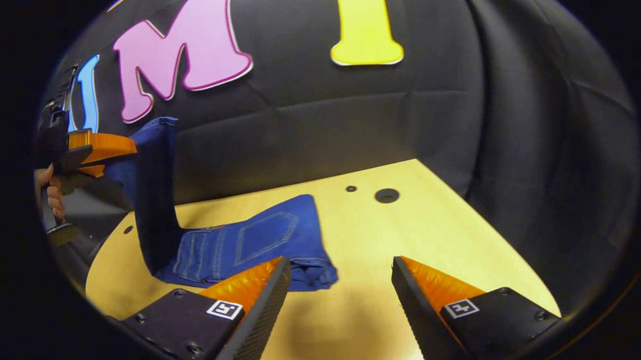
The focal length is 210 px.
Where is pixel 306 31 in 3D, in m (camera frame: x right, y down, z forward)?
(-0.035, -0.325, 0.298)

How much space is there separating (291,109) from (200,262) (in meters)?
0.390

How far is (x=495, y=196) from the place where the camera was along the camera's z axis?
0.469 metres

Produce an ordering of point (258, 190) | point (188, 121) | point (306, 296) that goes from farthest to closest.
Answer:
point (258, 190), point (188, 121), point (306, 296)

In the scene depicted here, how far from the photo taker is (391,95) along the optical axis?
401 millimetres

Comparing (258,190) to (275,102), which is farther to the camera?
(258,190)

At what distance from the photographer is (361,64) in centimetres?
35.2

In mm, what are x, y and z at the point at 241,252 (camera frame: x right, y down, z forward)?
(-138, 141, 317)

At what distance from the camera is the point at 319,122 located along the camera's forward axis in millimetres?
425

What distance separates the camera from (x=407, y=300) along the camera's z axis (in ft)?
0.306

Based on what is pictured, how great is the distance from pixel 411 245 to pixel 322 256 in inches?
5.65

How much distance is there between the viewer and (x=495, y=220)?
47.6cm

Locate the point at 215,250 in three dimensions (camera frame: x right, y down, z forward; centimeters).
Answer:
(-20.2, 15.3, 33.7)

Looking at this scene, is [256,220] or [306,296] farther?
[256,220]

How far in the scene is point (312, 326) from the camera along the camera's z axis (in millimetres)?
202

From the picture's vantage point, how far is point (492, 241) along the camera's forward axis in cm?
23.5

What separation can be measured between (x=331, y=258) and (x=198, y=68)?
18.65 inches

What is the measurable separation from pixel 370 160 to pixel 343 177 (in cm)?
8.4

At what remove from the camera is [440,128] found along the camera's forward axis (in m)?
0.460

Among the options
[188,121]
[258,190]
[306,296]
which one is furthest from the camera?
[258,190]

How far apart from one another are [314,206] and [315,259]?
0.157 m

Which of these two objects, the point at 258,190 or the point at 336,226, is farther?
the point at 258,190

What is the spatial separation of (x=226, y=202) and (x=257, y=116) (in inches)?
10.86
